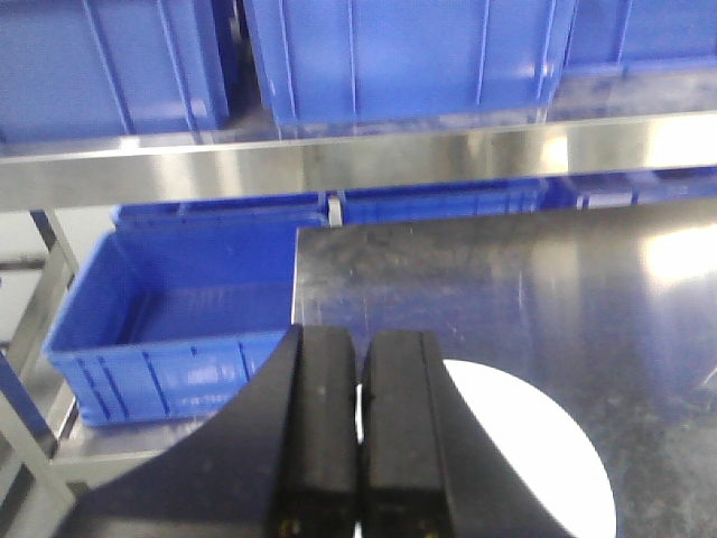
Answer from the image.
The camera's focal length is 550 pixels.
What's the depth of the surface at (491, 232) in this frame in inches?
22.8 inches.
distance from camera to the surface at (469, 195) in inches?
40.6 inches.
Give the 3D distance separating the surface at (469, 195) and the surface at (429, 441). In inches, please.
38.7 inches.
depth of the surface at (26, 404) relative to the surface at (263, 176), how much more
In inches, please.
10.2 inches.
